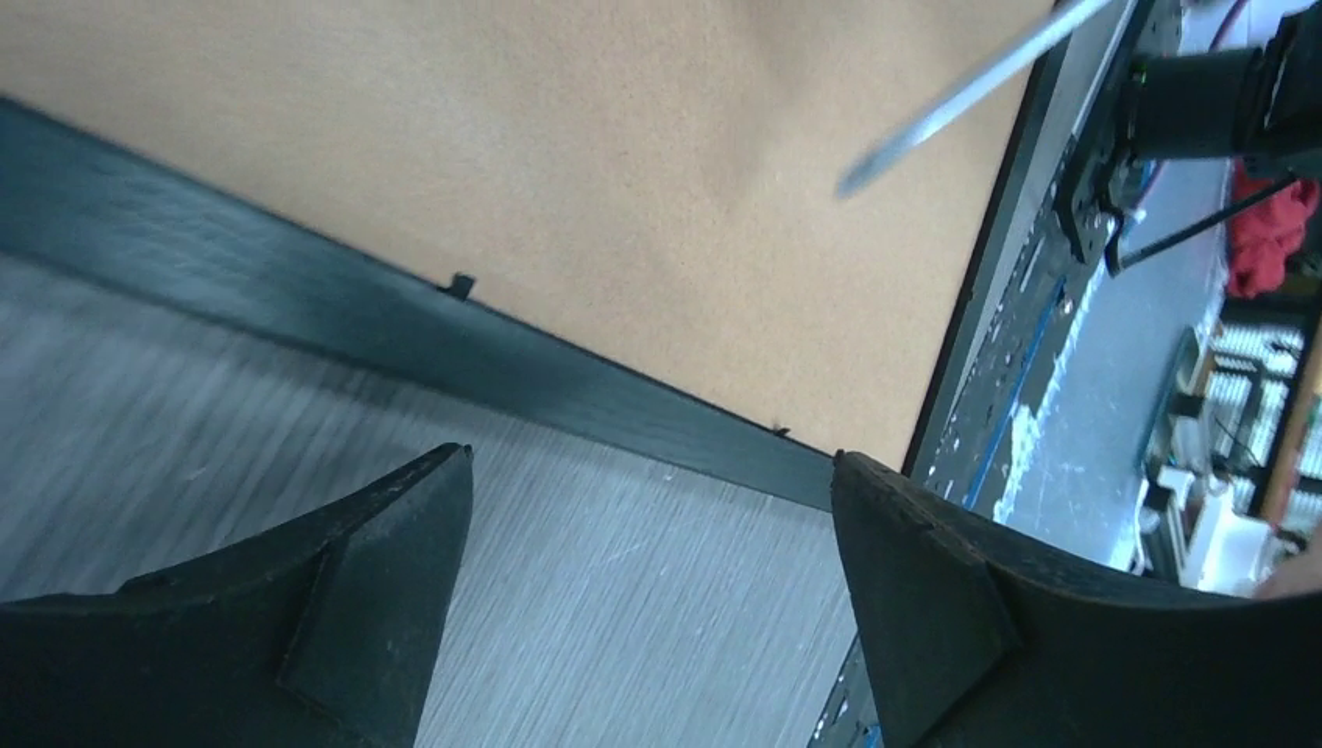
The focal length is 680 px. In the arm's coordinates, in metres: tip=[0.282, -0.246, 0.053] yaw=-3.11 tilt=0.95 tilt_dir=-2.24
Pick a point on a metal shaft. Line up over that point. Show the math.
Metal shaft: pixel (1043, 35)
Going straight down, the gripper lands at: (603, 442)
Error right in the picture: about 0.079 m
Error up in the picture: about 0.093 m
Picture right, in the arm's axes = (cos(yaw), sin(yaw)) = (cos(-3.11), sin(-3.11)) = (-1.000, -0.032)
Picture up, in the arm's axes = (-sin(yaw), cos(yaw)) = (0.032, -1.000)
Move = error right * picture right + error up * picture up = 0.079 * (-1.000, -0.032) + 0.093 * (0.032, -1.000) = (-0.076, -0.096) m
Goal = tip + move = (0.282, -0.246) + (-0.076, -0.096) = (0.206, -0.342) m
Length of the move = sqrt((-0.076)^2 + (-0.096)^2) = 0.122 m
Lined up already (within 0.02 m)? 0.122 >= 0.02, so no
